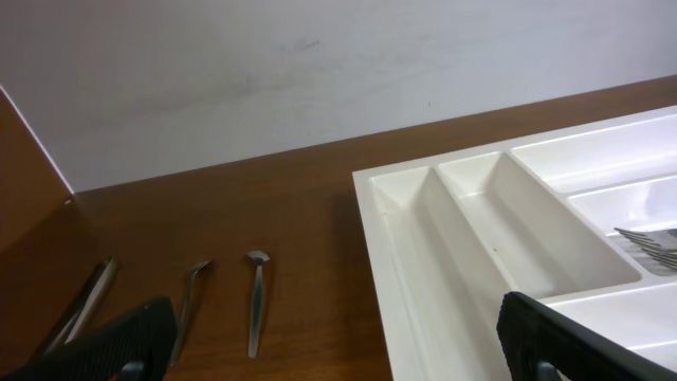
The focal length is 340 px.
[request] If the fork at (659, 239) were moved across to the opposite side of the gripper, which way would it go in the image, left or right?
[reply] Left.
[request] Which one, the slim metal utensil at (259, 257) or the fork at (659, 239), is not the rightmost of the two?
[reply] The slim metal utensil.
